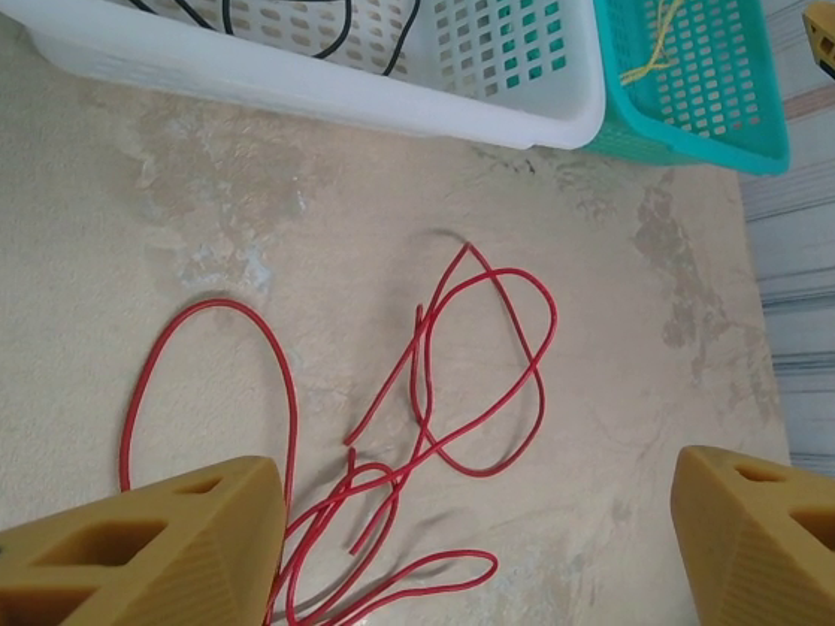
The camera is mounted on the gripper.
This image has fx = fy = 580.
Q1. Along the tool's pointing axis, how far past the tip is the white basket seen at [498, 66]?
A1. Approximately 27.1 cm.

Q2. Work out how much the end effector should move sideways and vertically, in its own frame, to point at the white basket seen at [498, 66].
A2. It's 1.4 cm right and 2.8 cm up.

